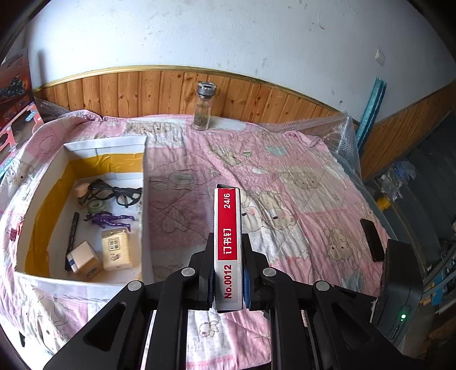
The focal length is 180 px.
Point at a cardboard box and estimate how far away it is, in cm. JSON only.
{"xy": [227, 199], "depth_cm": 9.8}
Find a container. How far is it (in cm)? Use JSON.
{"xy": [206, 90], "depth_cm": 52.3}
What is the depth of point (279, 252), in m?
0.35
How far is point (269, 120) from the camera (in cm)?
76.6
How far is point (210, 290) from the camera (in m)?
0.07
